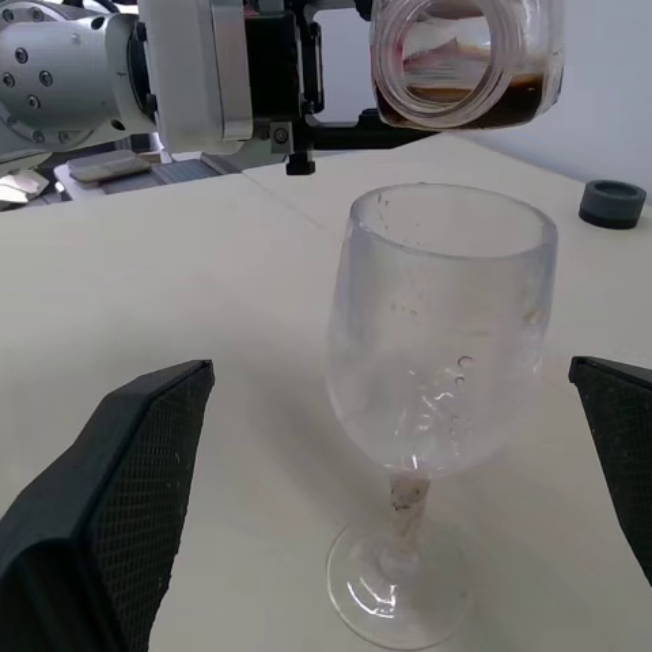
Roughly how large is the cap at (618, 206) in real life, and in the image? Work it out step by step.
True span ≈ 5.8 cm
Edge pixels: (584, 198), (640, 212)
Span in pixels = √((640 − 584)² + (212 − 198)²) = 58 px
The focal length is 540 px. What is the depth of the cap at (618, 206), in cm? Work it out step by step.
Depth = focal length × true span / span in pixels = 540 × 5.8 / 58 = 54.0 cm
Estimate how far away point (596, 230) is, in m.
0.561
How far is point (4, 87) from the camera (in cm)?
21.1
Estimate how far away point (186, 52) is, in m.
0.152
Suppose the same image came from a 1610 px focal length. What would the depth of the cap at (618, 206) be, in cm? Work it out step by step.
Depth = focal length × true span / span in pixels = 1610 × 5.8 / 58 = 161.0 cm
